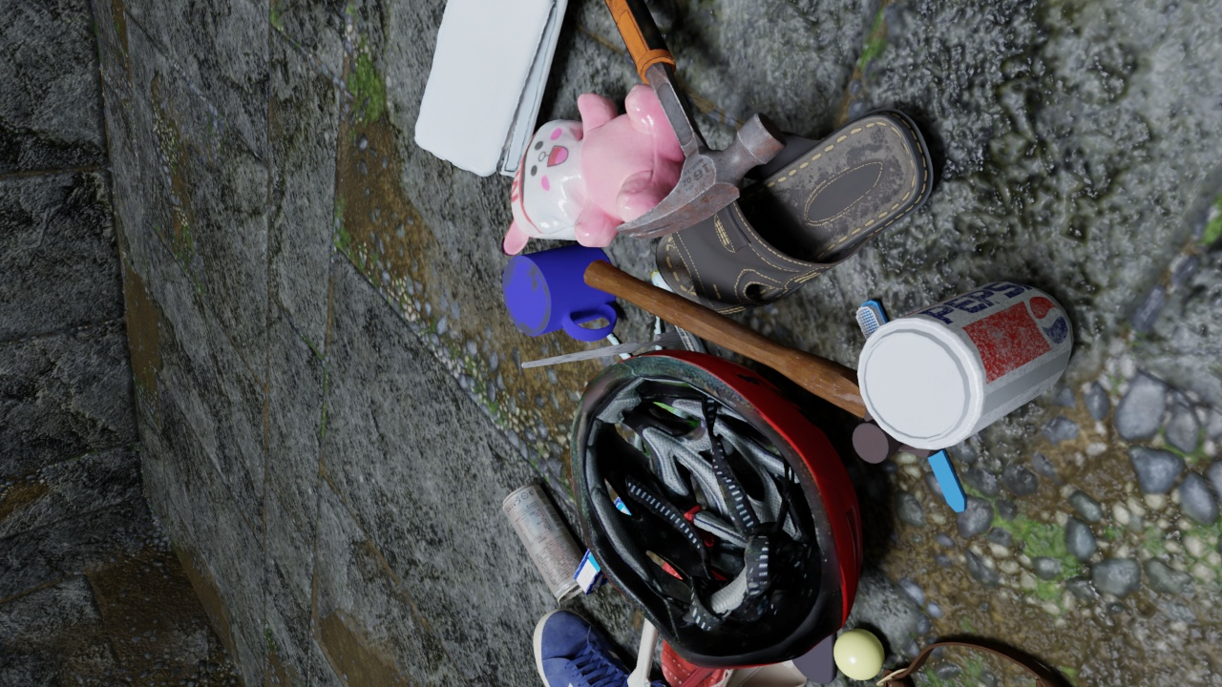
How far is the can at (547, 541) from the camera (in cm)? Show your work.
Edges: (517, 488), (579, 592)
Physical size across the view ≈ 14.3 cm
Size in the image = √((579 − 517)² + (592 − 488)²) = 121 px
Focal length ≈ 880 px
Depth = focal length × physical size ÷ size in the image = 880 × 14.3 ÷ 121 = 104.0 cm
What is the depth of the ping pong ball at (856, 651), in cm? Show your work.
Edges: (859, 628), (859, 680)
Physical size across the view ≈ 4.3 cm
Size in the image = 680 − 628 = 52 px
Depth = focal length × physical size ÷ size in the image = 880 × 4.3 ÷ 52 = 72.8 cm
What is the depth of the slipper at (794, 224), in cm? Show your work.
Edges: (679, 294), (915, 122)
Physical size across the view ≈ 22.2 cm
Size in the image = √((915 − 679)² + (294 − 122)²) = 292 px
Depth = focal length × physical size ÷ size in the image = 880 × 22.2 ÷ 292 = 66.9 cm
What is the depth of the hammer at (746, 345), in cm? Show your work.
Edges: (589, 265), (860, 397)
Physical size across the view ≈ 22.5 cm
Size in the image = √((860 − 589)² + (397 − 265)²) = 301 px
Depth = focal length × physical size ÷ size in the image = 880 × 22.5 ÷ 301 = 65.8 cm
